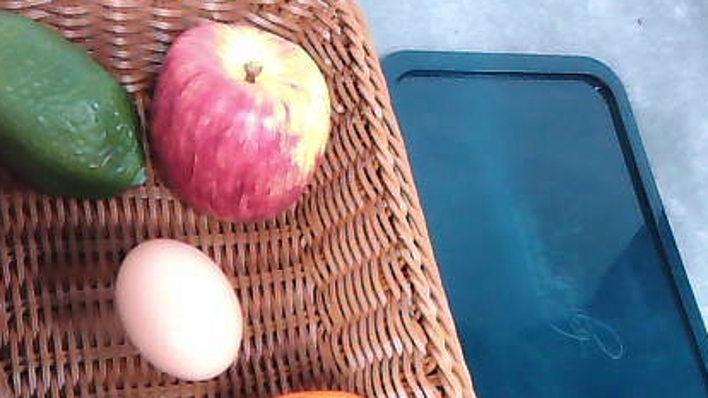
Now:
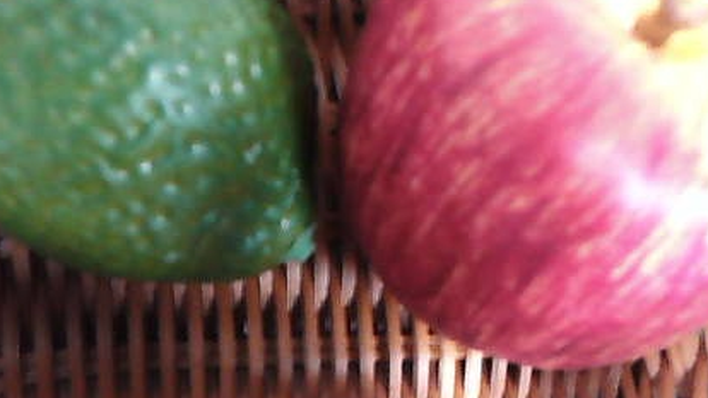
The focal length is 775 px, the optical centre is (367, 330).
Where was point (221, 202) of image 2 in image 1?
[110, 144]
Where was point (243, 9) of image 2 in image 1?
[112, 80]
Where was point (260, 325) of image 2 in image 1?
[126, 230]
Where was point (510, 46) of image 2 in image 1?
[197, 76]
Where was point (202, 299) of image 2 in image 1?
[98, 221]
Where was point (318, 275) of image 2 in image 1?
[151, 209]
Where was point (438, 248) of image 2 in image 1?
[188, 147]
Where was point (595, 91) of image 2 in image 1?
[223, 85]
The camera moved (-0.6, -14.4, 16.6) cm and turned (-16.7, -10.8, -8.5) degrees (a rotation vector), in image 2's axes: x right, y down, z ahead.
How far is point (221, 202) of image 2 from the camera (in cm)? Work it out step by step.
Match in image 1: (110, 144)
Lens distortion: small
Corrected for the turn = (110, 144) rotated by (16.7, 10.8, 8.5) degrees = (293, -136)
Parallax in y = -136 - 202 = -338 px
Pixels from centre = -136 - 330 = -466 px
Depth = (focal length · move down - pixels from centre · move ahead) / parallax = (775 · (-14.4) - (-466) · 16.6) / (-338) = (-11160 - (-7735.6)) / (-338) = -3424.4 / (-338) = 10.1 cm
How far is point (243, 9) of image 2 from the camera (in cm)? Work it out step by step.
Match in image 1: (112, 80)
Lens distortion: small
Corrected for the turn = (112, 80) rotated by (16.7, 10.8, 8.5) degrees = (301, -216)
Parallax in y = -216 - 9 = -225 px
Pixels from centre = -216 - 330 = -546 px
Depth = (focal length · move down - pixels from centre · move ahead) / parallax = (775 · (-14.4) - (-546) · 16.6) / (-225) = (-11160 - (-9063.6)) / (-225) = -2096.4 / (-225) = 9.3 cm
